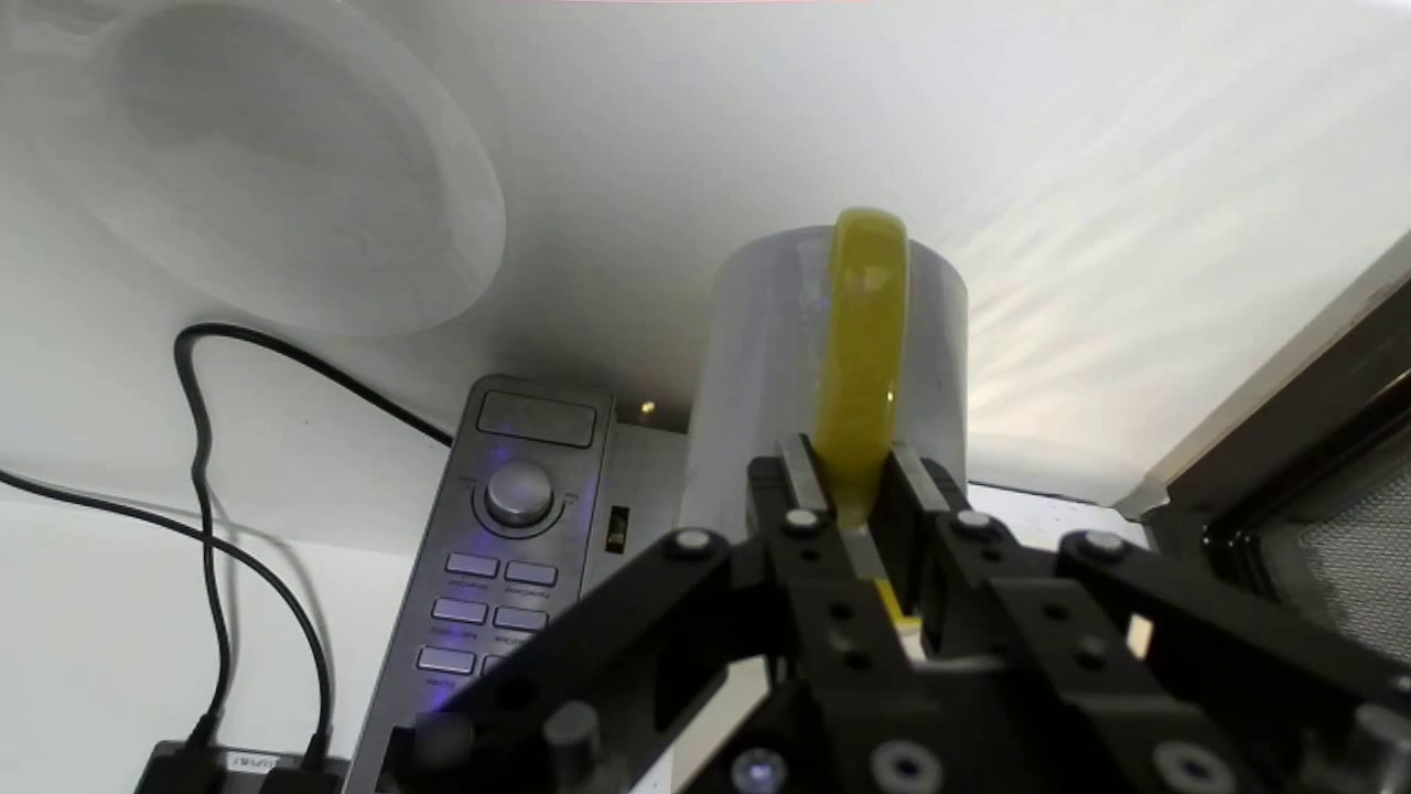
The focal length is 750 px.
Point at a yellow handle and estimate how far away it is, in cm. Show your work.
Pixel: (869, 266)
Edge pixels: (824, 366), (900, 373)
Span in the image = √((900 − 824)² + (373 − 366)²) = 76 px
Physical span ≈ 1.6 cm
Depth = focal length × physical span / span in the image = 750 × 1.6 / 76 = 15.8 cm
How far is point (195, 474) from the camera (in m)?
0.548
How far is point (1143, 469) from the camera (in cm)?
46.9
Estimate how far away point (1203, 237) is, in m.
0.328
